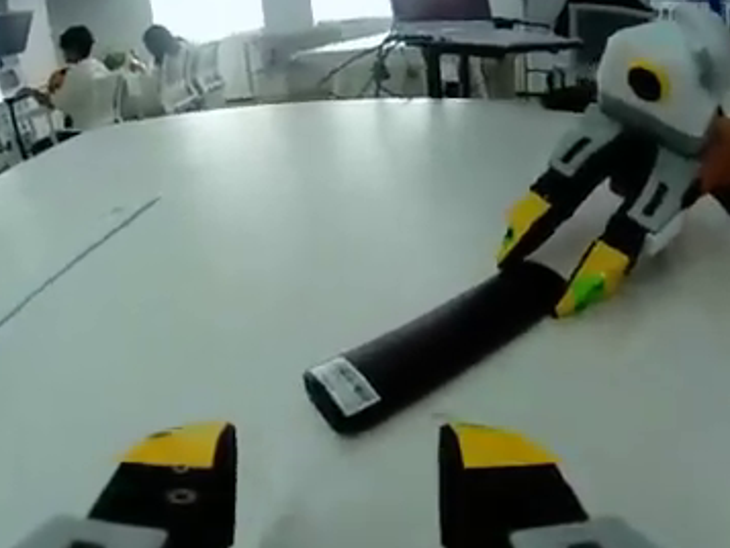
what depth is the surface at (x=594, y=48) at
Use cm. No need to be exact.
The depth is 162 cm.
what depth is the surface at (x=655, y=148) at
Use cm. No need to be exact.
The depth is 21 cm.
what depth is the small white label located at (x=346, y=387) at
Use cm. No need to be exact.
The depth is 17 cm.
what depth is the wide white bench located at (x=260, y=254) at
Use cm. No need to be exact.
The depth is 29 cm.
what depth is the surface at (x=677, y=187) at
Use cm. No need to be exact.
The depth is 19 cm.
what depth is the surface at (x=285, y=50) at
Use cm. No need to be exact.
The depth is 402 cm.
